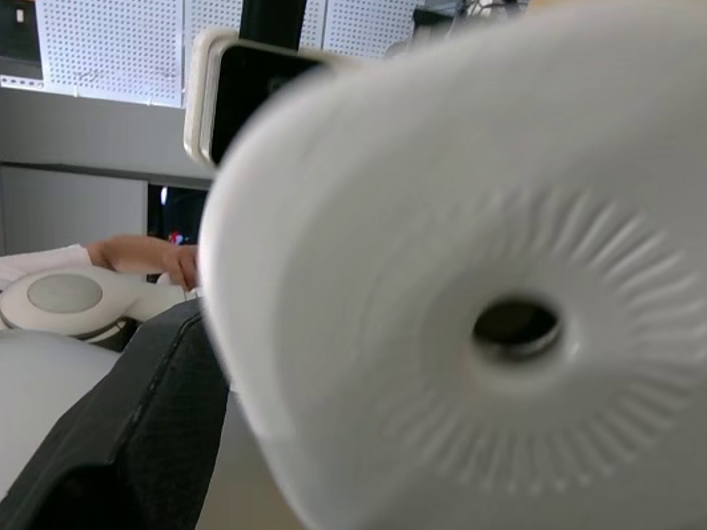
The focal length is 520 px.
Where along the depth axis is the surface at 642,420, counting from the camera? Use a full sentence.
The surface at 642,420 appears at a camera distance of 55 millimeters.

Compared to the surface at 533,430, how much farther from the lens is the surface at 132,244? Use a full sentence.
Along the optical axis, the surface at 132,244 is offset behind the surface at 533,430 by 868 millimeters.

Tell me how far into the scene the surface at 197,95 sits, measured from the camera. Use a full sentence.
The surface at 197,95 has a depth from the camera of 155 millimeters.

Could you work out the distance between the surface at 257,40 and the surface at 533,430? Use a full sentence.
The distance separating the surface at 257,40 and the surface at 533,430 is roughly 144 millimeters.

